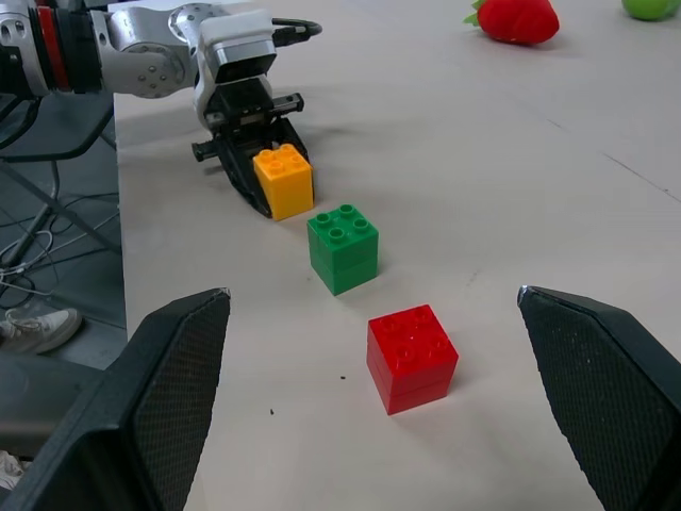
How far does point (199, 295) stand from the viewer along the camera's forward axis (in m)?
0.089

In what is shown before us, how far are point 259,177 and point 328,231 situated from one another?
0.086 metres

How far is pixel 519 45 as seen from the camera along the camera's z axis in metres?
0.516

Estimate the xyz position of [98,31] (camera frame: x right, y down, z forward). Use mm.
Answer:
(-164, -154, 288)

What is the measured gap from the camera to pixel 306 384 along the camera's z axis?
0.670ft

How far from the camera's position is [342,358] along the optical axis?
0.703ft

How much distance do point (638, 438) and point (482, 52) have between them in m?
0.531

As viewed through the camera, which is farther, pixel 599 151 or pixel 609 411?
pixel 599 151

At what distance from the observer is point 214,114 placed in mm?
301

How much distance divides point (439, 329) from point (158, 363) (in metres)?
0.139

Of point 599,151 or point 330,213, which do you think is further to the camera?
point 599,151

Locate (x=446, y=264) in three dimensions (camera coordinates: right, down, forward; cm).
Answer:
(6.7, 0.6, 25.9)

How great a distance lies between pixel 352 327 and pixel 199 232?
132 millimetres

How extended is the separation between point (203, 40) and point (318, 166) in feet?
0.404

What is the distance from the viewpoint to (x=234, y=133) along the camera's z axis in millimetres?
311

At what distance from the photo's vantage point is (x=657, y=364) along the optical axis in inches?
2.53

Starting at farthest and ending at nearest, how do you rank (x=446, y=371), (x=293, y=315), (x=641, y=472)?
(x=293, y=315) → (x=446, y=371) → (x=641, y=472)

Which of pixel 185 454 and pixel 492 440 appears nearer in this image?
pixel 185 454

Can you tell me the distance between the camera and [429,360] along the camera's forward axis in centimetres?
17.3

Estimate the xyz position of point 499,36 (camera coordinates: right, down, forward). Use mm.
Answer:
(202, -271, 521)

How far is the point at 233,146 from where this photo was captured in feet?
1.004

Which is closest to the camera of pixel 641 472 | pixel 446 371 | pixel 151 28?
pixel 641 472

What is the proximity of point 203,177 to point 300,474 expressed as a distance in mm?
243
